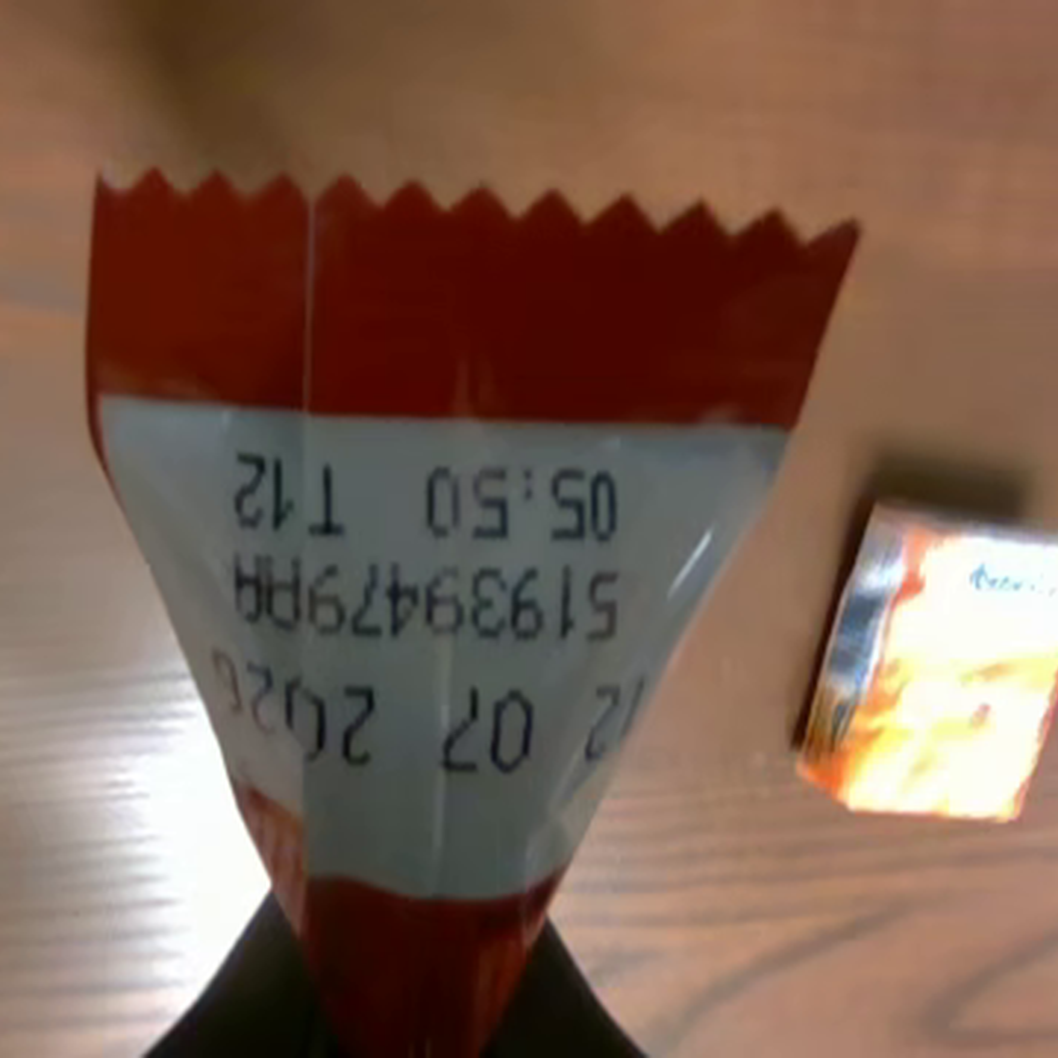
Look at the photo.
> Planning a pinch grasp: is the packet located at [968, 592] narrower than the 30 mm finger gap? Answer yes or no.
No
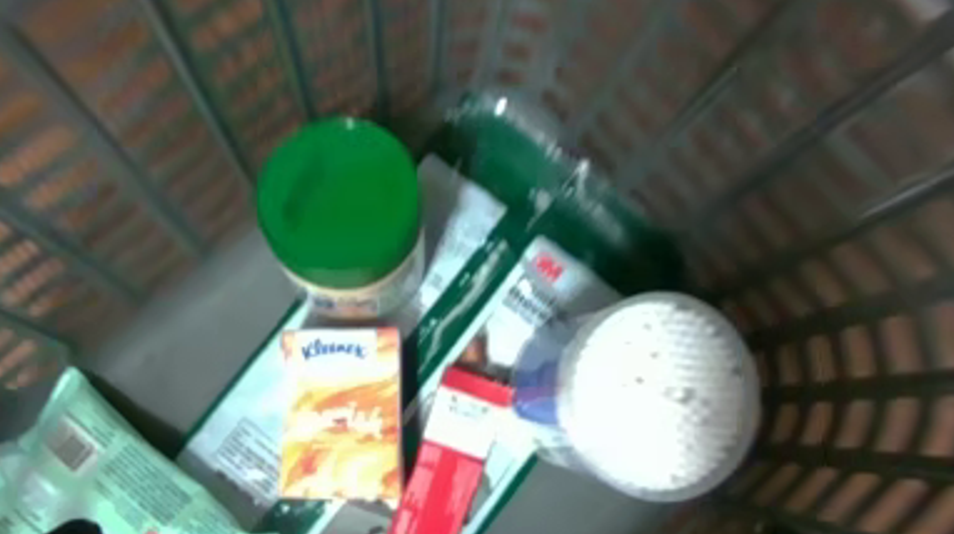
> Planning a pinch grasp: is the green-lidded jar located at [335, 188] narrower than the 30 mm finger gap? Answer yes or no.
No
